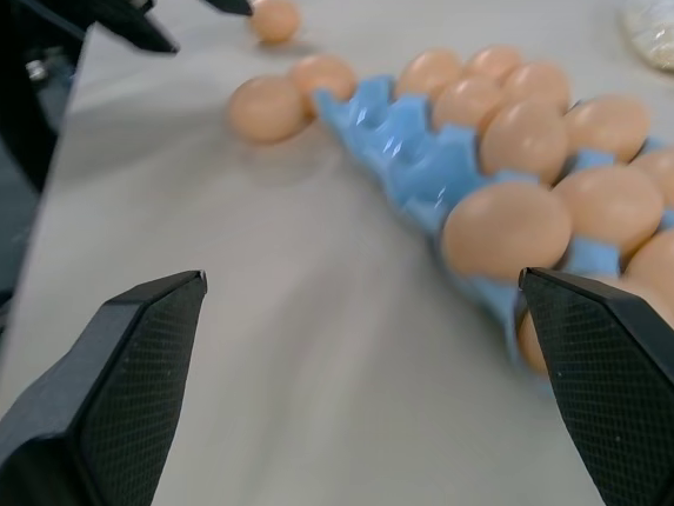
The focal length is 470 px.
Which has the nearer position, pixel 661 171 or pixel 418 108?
pixel 661 171

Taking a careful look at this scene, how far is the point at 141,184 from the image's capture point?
0.893ft

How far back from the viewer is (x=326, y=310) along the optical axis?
20.2cm

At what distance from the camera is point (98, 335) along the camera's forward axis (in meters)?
0.067

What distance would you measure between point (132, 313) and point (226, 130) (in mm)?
264

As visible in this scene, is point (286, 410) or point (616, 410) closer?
point (616, 410)

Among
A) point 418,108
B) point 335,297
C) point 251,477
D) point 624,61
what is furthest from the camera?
point 624,61

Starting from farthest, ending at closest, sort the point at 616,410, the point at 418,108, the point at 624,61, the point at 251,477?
the point at 624,61 > the point at 418,108 > the point at 251,477 > the point at 616,410

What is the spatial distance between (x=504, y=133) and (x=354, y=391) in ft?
0.462

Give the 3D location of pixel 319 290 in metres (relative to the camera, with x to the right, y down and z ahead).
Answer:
(-0.008, 0.017, 0.210)

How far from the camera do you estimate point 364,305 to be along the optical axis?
203mm

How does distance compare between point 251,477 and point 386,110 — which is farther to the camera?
point 386,110

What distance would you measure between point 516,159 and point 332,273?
0.103 meters

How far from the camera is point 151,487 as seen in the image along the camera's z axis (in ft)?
0.239

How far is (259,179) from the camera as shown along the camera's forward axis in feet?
0.897

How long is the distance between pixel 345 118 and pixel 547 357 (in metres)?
0.196

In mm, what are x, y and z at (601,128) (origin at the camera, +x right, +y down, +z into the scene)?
(136, -64, 235)

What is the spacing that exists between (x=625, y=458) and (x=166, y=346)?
7.4cm

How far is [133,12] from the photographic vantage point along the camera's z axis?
26.7cm

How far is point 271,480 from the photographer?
147 mm

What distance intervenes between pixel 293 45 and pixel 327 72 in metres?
0.151

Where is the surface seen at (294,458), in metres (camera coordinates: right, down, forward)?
(-0.014, 0.068, 0.154)

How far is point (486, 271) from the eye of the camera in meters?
0.178
